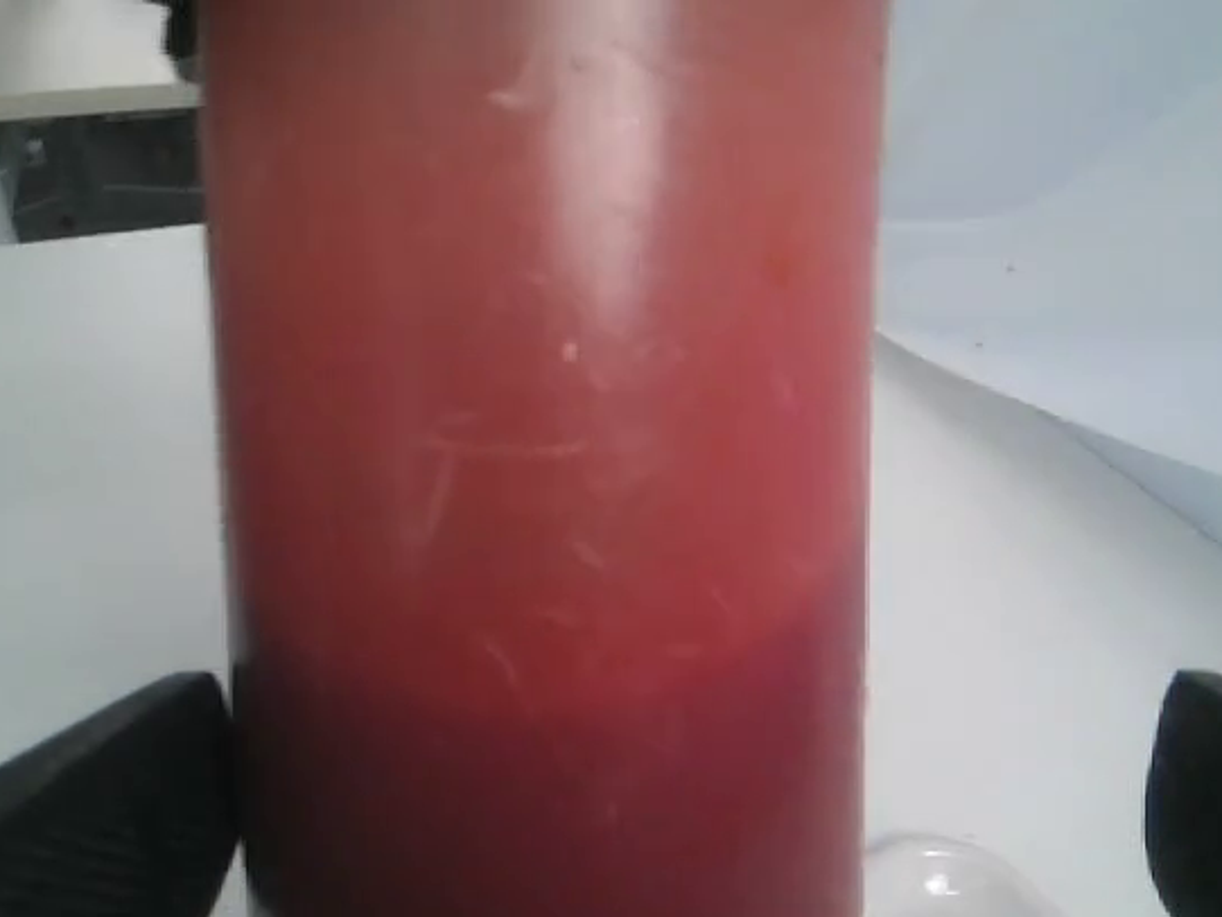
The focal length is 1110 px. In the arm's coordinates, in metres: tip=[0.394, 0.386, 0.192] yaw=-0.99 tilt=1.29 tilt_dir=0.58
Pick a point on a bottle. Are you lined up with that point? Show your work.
Bottle: at (543, 452)
Where the gripper would land if lowered vertically: (687, 812)
Gap right in the image: about -0.014 m
Gap up in the image: about -0.004 m
Image right, in the arm's axes = (cos(yaw), sin(yaw)) = (cos(-0.99), sin(-0.99)) = (0.549, -0.836)
Image up, in the arm's axes = (-sin(yaw), cos(yaw)) = (0.836, 0.549)
Move = gap right * image right + gap up * image up = -0.014 * (0.549, -0.836) + (-0.004) * (0.836, 0.549) = (-0.011, 0.010) m
Goal = tip + move = (0.394, 0.386) + (-0.011, 0.010) = (0.383, 0.396) m
Distance to move = sqrt((-0.011)^2 + 0.010^2) = 0.015 m
Lined up (within 0.02 m)? 0.015 < 0.02, so yes
